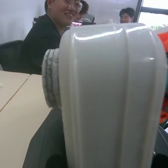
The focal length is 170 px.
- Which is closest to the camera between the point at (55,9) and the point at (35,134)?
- the point at (35,134)
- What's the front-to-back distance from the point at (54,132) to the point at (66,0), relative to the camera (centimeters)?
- 79.8 centimetres
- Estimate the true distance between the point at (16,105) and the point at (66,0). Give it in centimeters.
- 64.1 centimetres
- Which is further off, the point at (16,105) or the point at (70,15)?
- the point at (70,15)
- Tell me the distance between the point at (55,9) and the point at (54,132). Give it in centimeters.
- 92.4 centimetres
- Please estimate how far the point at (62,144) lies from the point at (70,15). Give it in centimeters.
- 92.7 centimetres
